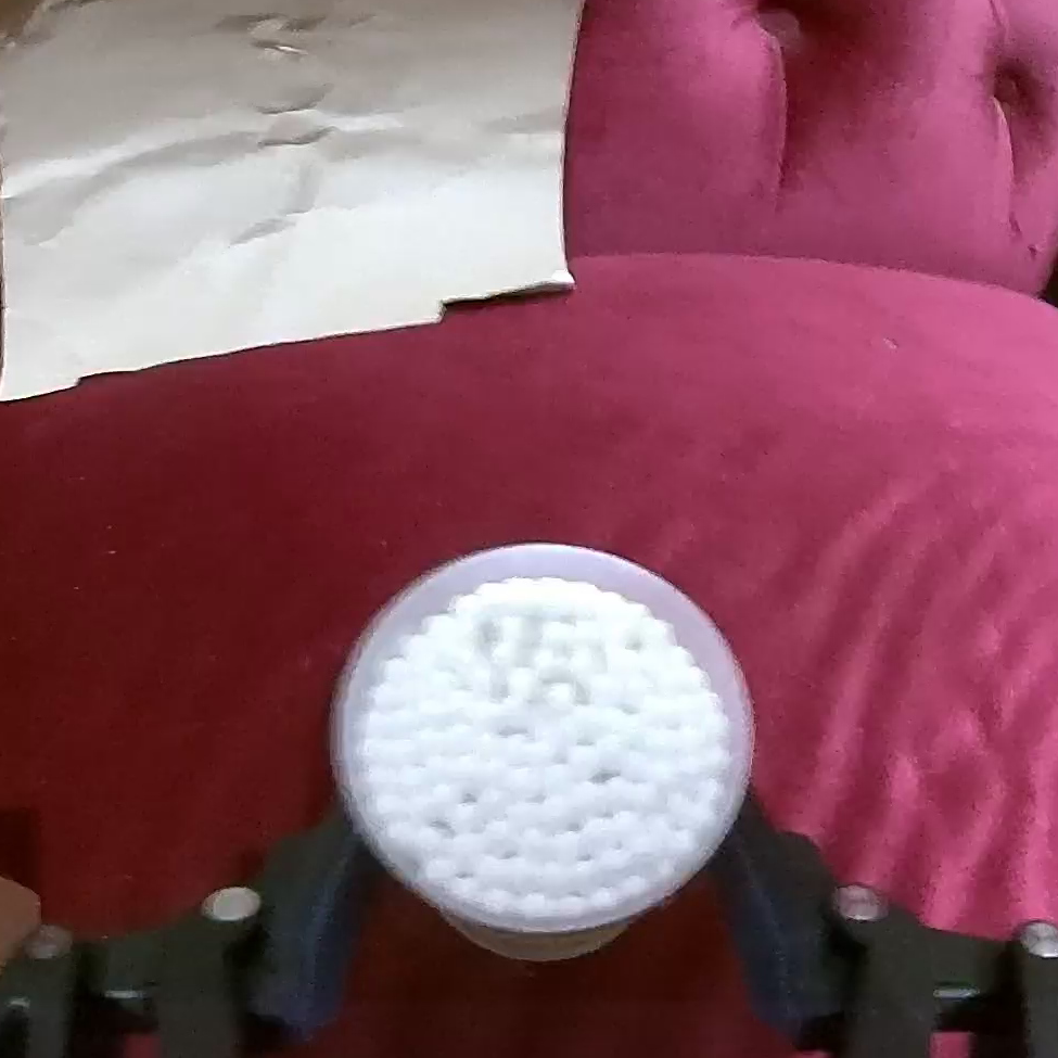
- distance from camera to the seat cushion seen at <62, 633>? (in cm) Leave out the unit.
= 17.9
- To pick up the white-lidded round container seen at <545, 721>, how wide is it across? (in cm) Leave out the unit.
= 5.6
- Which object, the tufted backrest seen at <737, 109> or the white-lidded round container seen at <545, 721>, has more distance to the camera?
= tufted backrest
